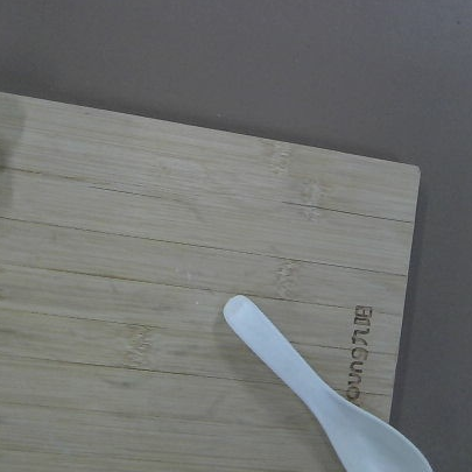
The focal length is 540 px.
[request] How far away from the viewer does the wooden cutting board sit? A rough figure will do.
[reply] around 279mm
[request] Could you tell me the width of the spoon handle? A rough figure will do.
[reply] around 16mm
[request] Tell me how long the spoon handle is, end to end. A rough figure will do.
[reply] around 71mm
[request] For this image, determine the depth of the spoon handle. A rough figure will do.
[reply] around 284mm
